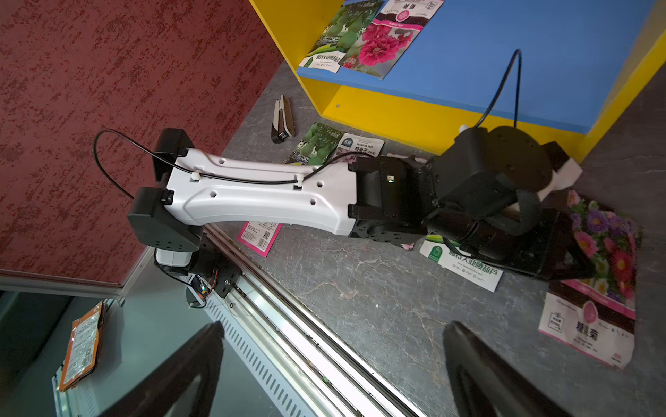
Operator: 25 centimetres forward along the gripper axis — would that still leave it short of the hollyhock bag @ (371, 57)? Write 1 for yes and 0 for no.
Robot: 1
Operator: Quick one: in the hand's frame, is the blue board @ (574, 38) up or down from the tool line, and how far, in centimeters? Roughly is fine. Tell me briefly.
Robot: Go 13 centimetres up.
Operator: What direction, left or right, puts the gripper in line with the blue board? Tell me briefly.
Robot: Right, no doubt.
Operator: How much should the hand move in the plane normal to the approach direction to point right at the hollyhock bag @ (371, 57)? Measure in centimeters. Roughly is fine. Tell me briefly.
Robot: It's 7 centimetres to the right and 12 centimetres up.
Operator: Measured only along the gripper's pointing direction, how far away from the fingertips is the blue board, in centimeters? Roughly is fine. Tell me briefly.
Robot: Around 28 centimetres to go.
